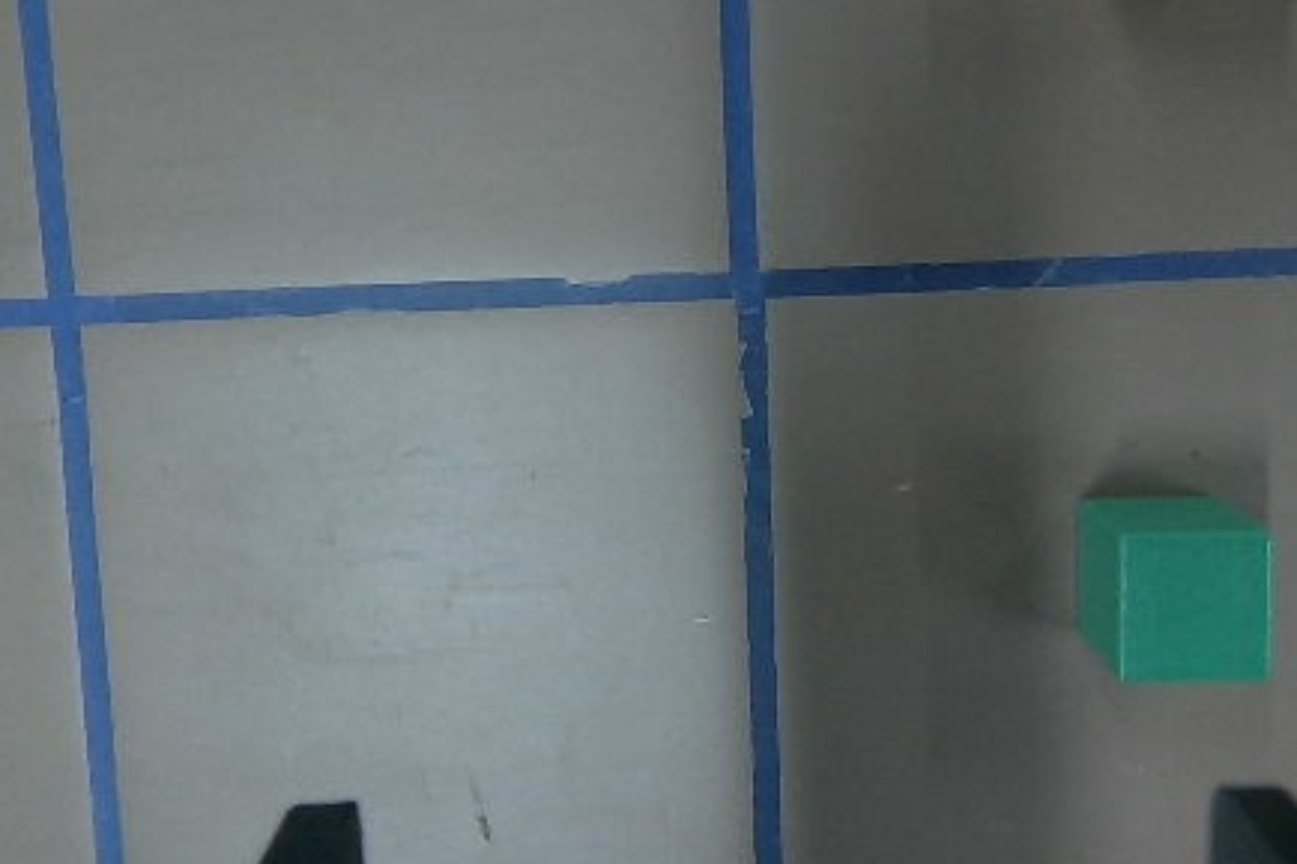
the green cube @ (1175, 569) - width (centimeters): 6.4
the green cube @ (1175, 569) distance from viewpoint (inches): 17.5
